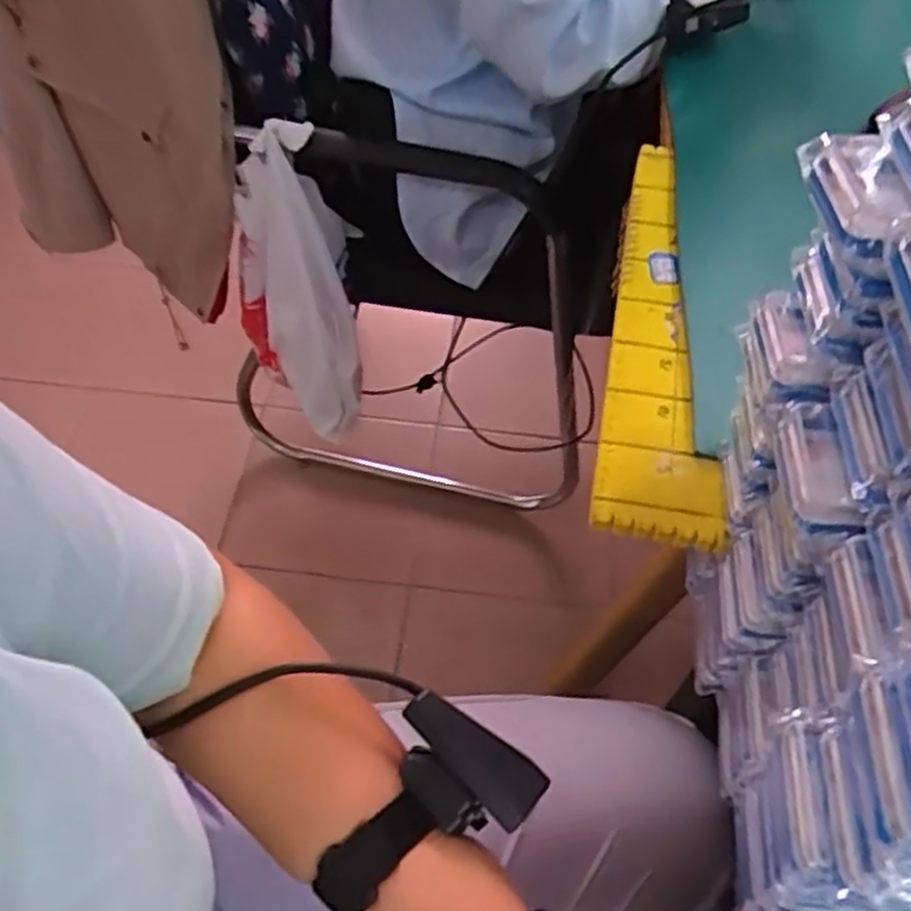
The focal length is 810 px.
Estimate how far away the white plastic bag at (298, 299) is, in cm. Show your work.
Endpoints: (279, 119), (320, 436)
Physical span ≈ 39.3 cm
Apparent span = sqrt((320 - 279)^2 + (436 - 119)^2) = 320 px
Distance from the camera = focal length * physical span / apparent span = 810 * 39.3 / 320 = 99.5 cm
